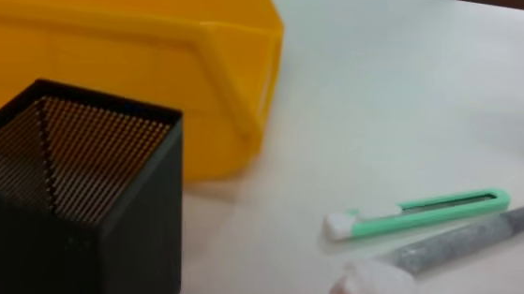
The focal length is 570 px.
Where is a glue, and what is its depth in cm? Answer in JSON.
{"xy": [471, 239], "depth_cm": 32.7}
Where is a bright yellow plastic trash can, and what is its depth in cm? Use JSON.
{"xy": [122, 38], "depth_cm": 30.8}
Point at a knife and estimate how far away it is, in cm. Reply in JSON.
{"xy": [418, 213], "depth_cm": 34.7}
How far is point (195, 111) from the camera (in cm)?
32.9
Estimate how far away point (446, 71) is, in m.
0.516
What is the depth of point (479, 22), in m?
0.614
